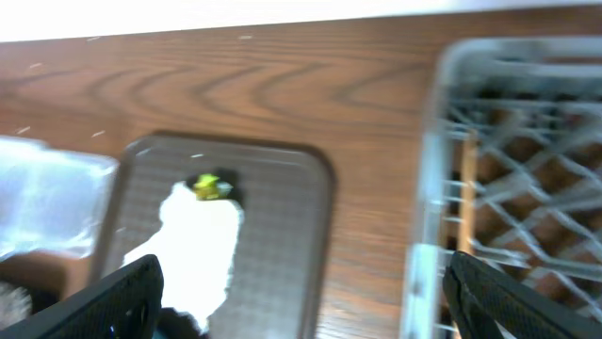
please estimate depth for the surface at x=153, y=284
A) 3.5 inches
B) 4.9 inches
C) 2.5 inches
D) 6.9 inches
A)
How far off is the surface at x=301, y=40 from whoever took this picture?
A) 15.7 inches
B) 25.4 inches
A)
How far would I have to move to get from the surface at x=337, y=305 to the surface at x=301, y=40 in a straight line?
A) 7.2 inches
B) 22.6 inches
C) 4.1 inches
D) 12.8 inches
D)
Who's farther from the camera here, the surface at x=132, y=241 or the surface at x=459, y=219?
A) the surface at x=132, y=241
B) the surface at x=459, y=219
A)
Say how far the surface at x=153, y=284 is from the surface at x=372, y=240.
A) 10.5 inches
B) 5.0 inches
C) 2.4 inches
A)
